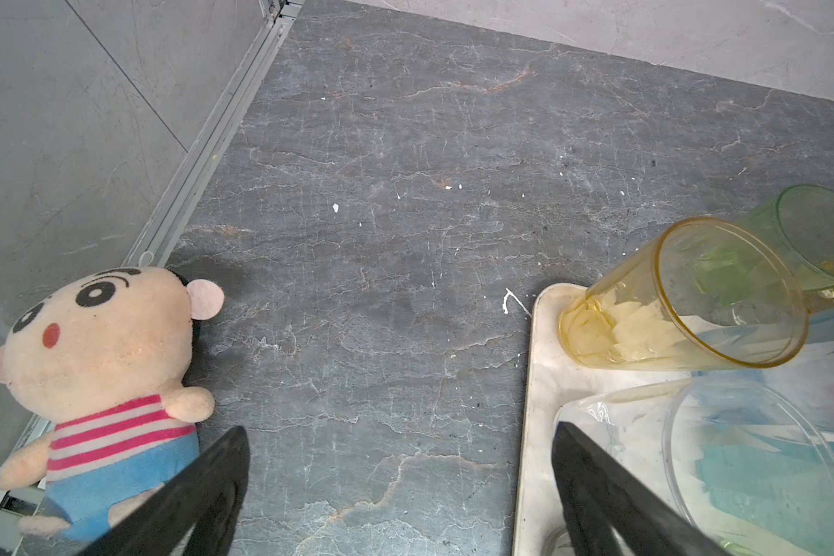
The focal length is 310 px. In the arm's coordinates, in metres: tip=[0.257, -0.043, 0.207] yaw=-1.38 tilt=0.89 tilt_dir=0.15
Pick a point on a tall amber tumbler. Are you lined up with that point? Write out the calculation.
Tall amber tumbler: pixel (652, 321)
Where the gripper would land, going straight down: (393, 430)
Error right in the image ≈ 0.149 m
Error up in the image ≈ 0.056 m
Image right, in the arm's axes = (cos(yaw), sin(yaw)) = (cos(-1.38), sin(-1.38)) = (0.190, -0.982)
Image up, in the arm's axes = (-sin(yaw), cos(yaw)) = (0.982, 0.190)
Move = error right × image right + error up × image up = 0.149 × (0.190, -0.982) + 0.056 × (0.982, 0.190) = (0.083, -0.136) m
Goal = tip + move = (0.257, -0.043) + (0.083, -0.136) = (0.340, -0.179) m
Distance to move = √(0.083² + (-0.136)²) = 0.159 m
Lined up (within 0.02 m)? 0.159 ≥ 0.02, so no
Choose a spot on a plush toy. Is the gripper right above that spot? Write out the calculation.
Plush toy: pixel (92, 360)
Where the gripper would land, going straight down: (393, 430)
Error right in the image ≈ -0.198 m
Error up in the image ≈ 0.041 m
Image right, in the arm's axes = (cos(yaw), sin(yaw)) = (cos(-1.38), sin(-1.38)) = (0.190, -0.982)
Image up, in the arm's axes = (-sin(yaw), cos(yaw)) = (0.982, 0.190)
Move = error right × image right + error up × image up = -0.198 × (0.190, -0.982) + 0.041 × (0.982, 0.190) = (0.003, 0.202) m
Goal = tip + move = (0.257, -0.043) + (0.003, 0.202) = (0.260, 0.159) m
Distance to move = √(0.003² + 0.202²) = 0.202 m
Lined up (within 0.02 m)? 0.202 ≥ 0.02, so no
